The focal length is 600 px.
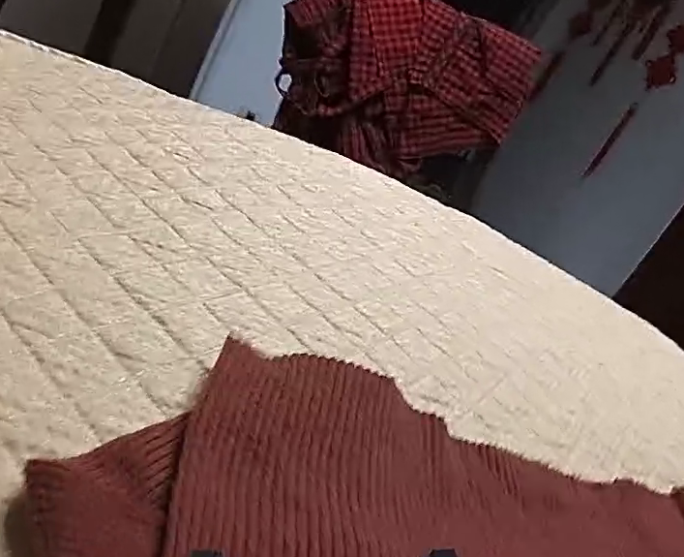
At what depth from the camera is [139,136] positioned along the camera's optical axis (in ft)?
1.298

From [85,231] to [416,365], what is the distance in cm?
18.6

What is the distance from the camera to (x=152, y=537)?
0.146m

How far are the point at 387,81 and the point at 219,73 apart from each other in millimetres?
856

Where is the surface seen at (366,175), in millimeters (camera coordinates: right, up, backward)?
(22, 94, -542)

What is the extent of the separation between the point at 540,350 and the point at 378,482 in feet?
0.841

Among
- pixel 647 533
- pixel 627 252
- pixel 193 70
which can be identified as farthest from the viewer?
pixel 627 252

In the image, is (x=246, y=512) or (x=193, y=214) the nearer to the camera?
(x=246, y=512)

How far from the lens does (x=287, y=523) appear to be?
0.167 m

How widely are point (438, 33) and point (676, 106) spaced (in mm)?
1741

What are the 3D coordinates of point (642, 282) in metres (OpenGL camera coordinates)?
(1.293, 0.037, -2.356)

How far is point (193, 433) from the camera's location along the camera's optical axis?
0.184 metres

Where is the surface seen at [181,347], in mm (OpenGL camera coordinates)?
(-67, -27, -241)

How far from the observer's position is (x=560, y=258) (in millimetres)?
2619

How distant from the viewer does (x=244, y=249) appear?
33.2 centimetres

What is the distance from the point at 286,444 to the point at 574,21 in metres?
3.413

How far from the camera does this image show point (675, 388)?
0.533 m

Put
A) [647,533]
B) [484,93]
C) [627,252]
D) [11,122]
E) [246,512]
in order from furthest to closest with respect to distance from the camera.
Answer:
[627,252]
[484,93]
[11,122]
[647,533]
[246,512]

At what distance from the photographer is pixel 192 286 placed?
0.280 m

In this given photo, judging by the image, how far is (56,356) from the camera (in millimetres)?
203

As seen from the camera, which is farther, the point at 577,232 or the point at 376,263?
the point at 577,232

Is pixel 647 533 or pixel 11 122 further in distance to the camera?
pixel 11 122

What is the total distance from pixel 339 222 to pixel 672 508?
0.966 ft
